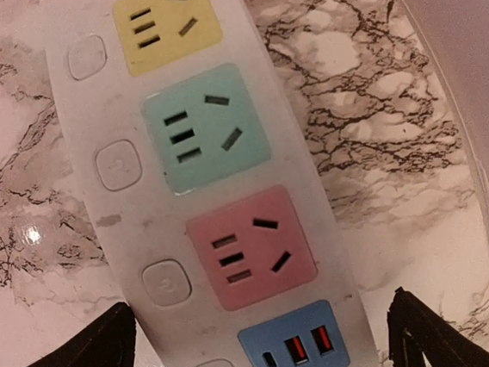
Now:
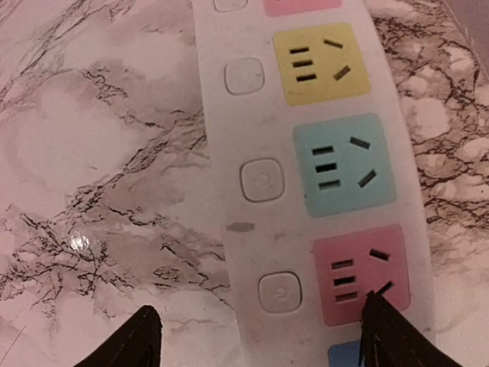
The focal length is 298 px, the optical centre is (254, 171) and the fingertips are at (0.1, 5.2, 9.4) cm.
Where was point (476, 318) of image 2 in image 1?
[413, 272]
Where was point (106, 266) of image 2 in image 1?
[16, 252]
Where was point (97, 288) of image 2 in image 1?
[13, 276]
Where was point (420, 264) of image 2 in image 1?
[320, 225]
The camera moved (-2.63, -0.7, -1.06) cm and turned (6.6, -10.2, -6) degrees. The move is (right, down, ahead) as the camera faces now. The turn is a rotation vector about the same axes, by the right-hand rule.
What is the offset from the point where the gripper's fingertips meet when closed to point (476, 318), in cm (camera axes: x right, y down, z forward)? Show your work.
Same point in image 1: (413, 272)
Lens distortion: too large to triangulate
Depth by eye ≈ 11.4 cm
Right of the camera ≈ 11.8 cm
Down from the camera ≈ 7.8 cm
Offset = (right, down, depth) − fingertips = (11.8, 7.8, 11.4) − (0.1, 5.2, 9.4) = (11.7, 2.6, 2.0) cm
Would the fingertips close on that exact spot? no
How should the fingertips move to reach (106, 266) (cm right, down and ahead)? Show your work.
Same point in image 1: (16, 252)
Lens distortion: too large to triangulate
Depth by eye ≈ 14.3 cm
Right of the camera ≈ -8.1 cm
Down from the camera ≈ 5.2 cm
Offset = (right, down, depth) − fingertips = (-8.1, 5.2, 14.3) − (0.1, 5.2, 9.4) = (-8.2, 0.0, 4.9) cm
Would the fingertips close on that exact spot? no
